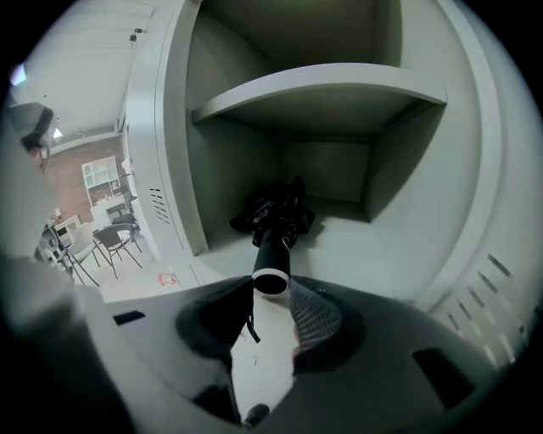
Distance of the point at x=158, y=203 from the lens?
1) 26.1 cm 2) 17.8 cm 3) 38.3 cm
2

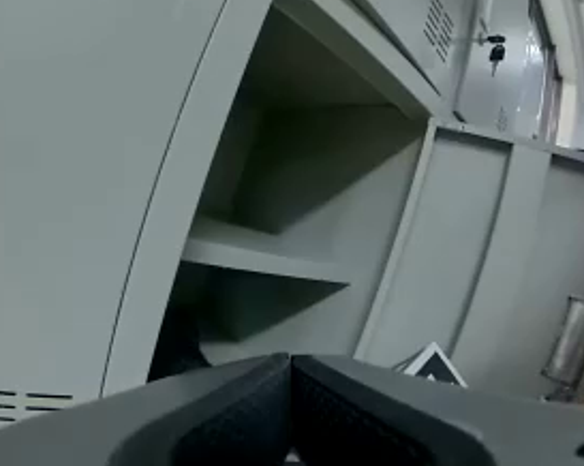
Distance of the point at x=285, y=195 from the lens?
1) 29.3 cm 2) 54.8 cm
2

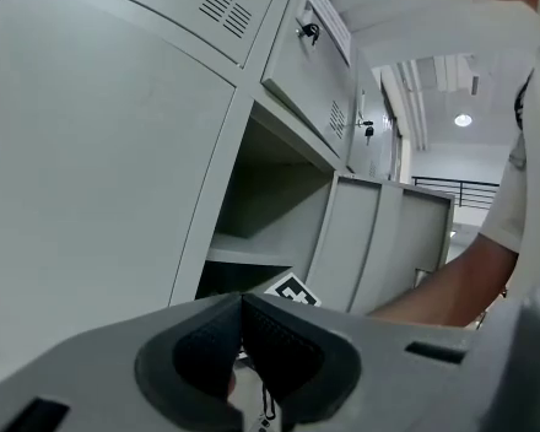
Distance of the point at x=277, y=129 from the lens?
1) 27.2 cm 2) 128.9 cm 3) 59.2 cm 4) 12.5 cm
1

